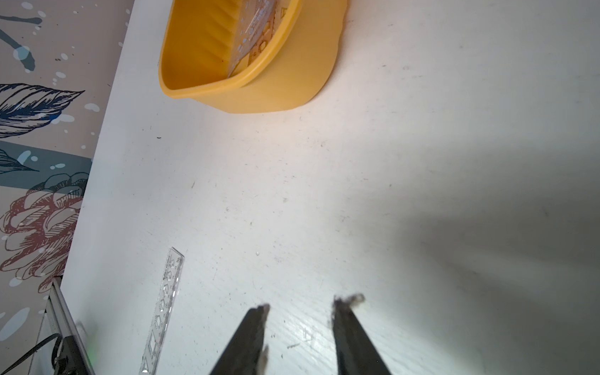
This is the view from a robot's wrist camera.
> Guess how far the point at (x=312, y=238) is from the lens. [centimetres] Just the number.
16.7
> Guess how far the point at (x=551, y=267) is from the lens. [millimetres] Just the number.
103
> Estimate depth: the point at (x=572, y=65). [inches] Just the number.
4.3
